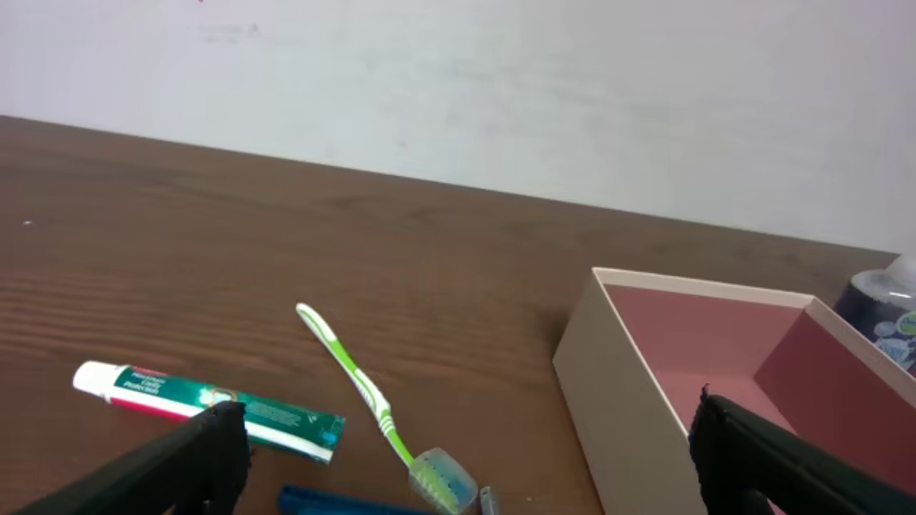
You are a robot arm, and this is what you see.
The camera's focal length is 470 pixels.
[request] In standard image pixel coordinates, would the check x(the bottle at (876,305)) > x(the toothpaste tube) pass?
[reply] Yes
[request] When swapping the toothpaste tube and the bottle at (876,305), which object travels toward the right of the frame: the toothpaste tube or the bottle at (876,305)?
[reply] The toothpaste tube
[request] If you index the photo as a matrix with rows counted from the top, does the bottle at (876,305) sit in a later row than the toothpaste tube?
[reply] No
